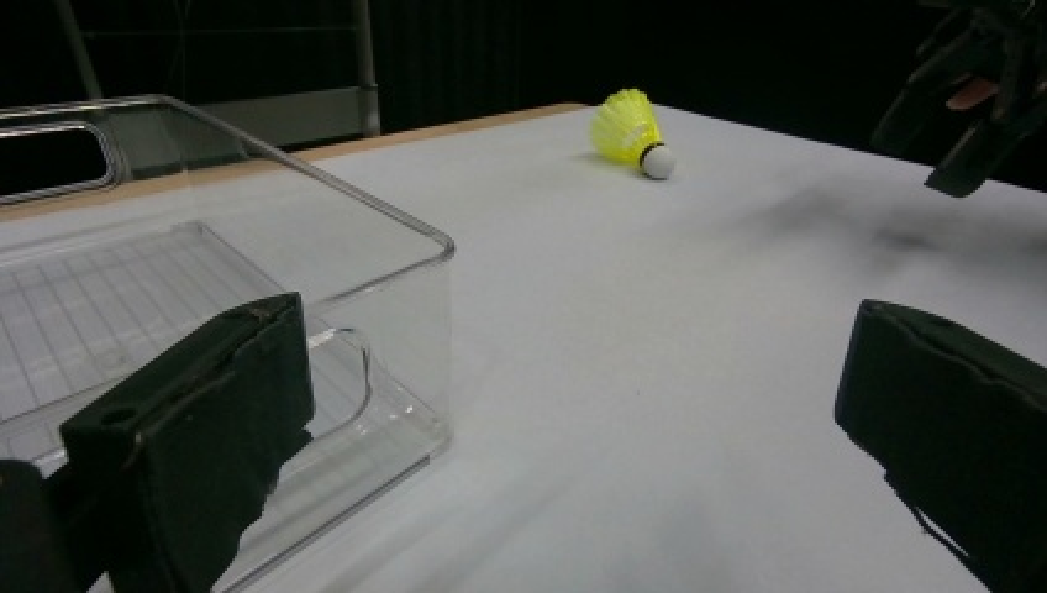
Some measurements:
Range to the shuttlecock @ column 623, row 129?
45.9 cm.
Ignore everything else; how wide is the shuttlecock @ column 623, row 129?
5.2 cm.
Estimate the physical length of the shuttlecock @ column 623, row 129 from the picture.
7.5 cm.
